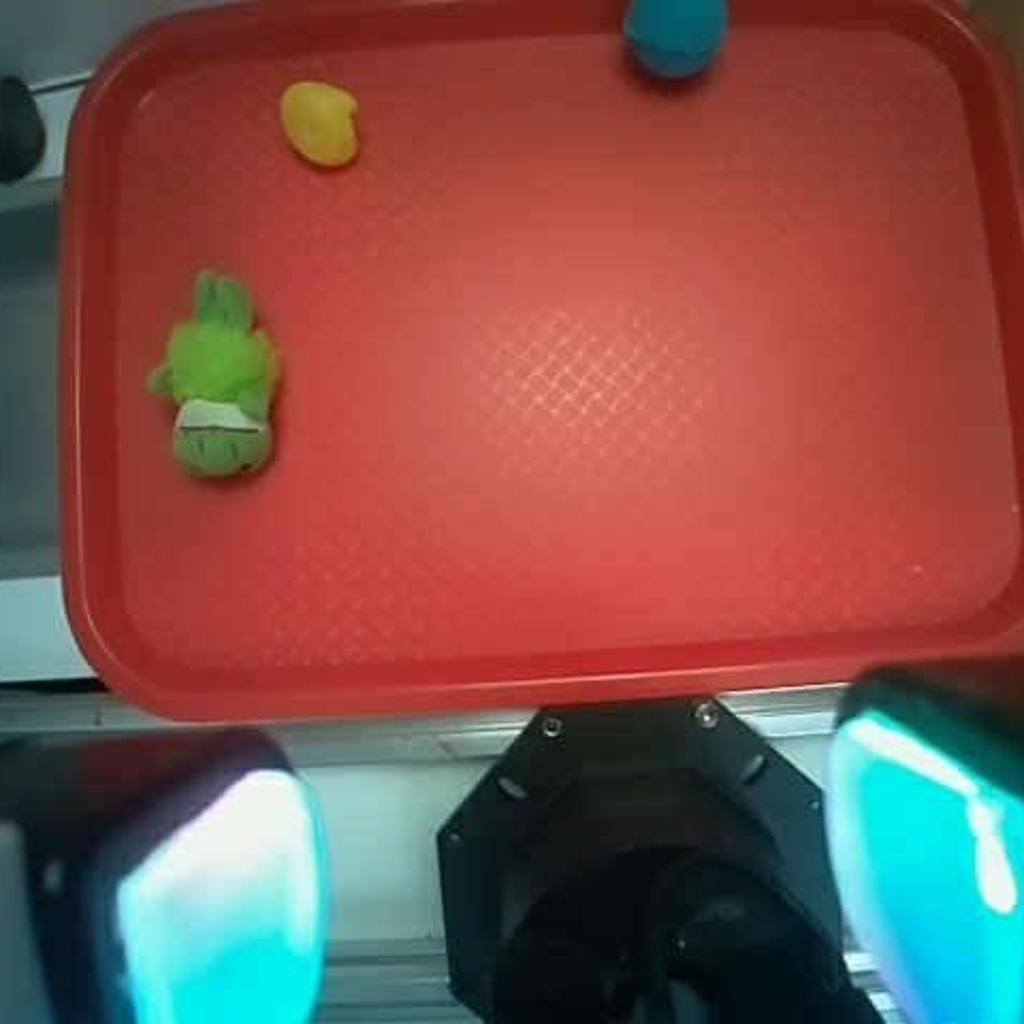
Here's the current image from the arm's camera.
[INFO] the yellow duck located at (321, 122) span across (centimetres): 3.0
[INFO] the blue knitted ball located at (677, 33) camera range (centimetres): 26.7
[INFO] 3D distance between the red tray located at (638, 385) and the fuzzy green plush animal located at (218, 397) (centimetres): 16.1
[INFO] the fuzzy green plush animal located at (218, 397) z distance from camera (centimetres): 25.5
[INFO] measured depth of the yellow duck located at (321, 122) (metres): 0.273
